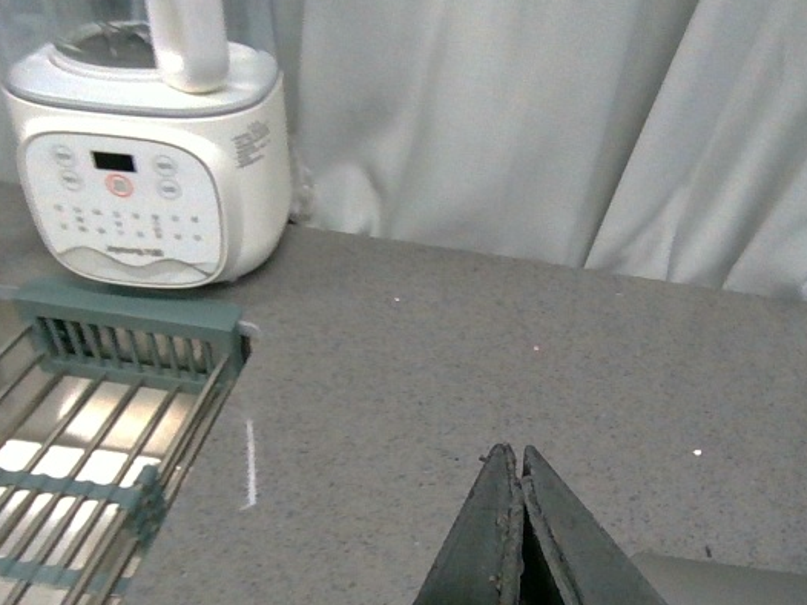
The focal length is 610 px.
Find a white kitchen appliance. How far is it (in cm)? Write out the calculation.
Pixel: (151, 120)
Edges: (17, 137), (284, 116)
Span in the image = sqrt((284 - 17)^2 + (137 - 116)^2) = 268 px
Physical span: about 20.2 cm
Depth = focal length * physical span / span in the image = 610 * 20.2 / 268 = 46.0 cm
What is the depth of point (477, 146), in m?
0.599
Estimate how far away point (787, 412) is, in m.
0.533
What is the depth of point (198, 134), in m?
0.456
